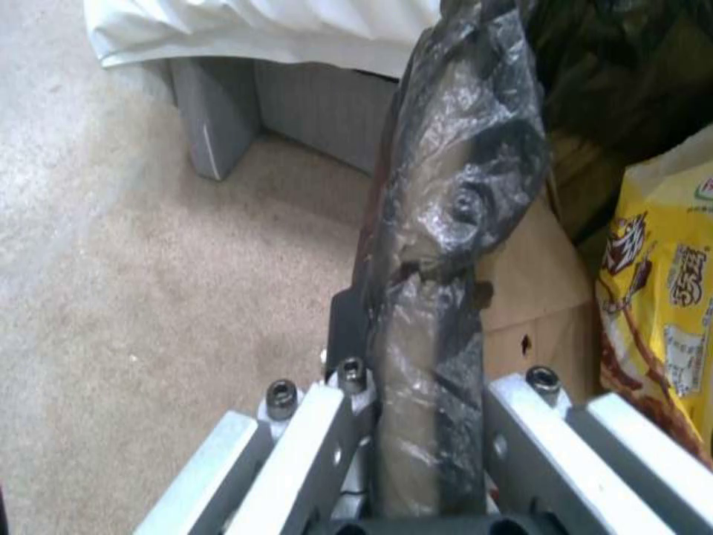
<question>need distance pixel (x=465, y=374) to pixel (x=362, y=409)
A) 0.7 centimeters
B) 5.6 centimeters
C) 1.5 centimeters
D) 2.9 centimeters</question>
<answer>D) 2.9 centimeters</answer>
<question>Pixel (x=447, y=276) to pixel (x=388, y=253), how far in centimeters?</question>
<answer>1.8 centimeters</answer>
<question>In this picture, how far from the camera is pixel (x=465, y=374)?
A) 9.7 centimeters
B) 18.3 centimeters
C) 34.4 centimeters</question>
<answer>A) 9.7 centimeters</answer>
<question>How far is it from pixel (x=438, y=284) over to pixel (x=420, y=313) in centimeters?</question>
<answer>0.8 centimeters</answer>
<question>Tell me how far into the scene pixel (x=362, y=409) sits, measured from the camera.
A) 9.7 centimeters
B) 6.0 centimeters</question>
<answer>A) 9.7 centimeters</answer>
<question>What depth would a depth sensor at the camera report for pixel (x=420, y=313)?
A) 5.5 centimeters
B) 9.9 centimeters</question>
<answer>B) 9.9 centimeters</answer>
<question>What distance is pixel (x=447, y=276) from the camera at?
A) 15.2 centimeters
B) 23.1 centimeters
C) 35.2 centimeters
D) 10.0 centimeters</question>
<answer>D) 10.0 centimeters</answer>
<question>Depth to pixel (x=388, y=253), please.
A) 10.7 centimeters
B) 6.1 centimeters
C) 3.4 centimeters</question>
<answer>A) 10.7 centimeters</answer>
